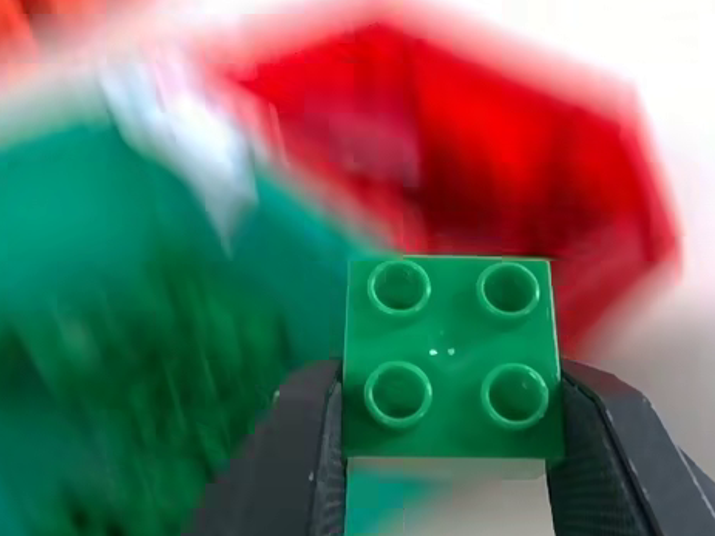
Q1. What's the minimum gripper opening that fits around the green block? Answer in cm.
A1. 3.1

